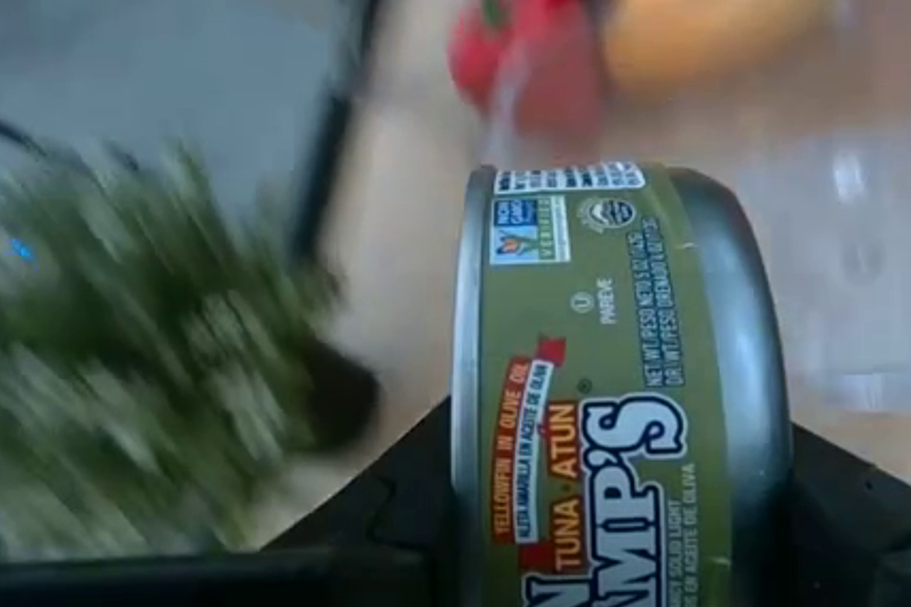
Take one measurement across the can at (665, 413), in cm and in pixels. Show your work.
Physical size ≈ 3.6 cm
Edges: (454, 413), (786, 413)
Size in the image = 786 − 454 = 332 px
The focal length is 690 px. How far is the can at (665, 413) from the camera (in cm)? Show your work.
Distance = focal length × physical size / size in the image = 690 × 3.6 / 332 = 7.5 cm
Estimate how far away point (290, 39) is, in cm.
238.4
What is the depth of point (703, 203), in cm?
9.0
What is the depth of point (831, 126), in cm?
31.2
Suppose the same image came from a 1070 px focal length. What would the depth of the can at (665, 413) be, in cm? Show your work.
Distance = focal length × physical size / size in the image = 1070 × 3.6 / 332 = 11.6 cm
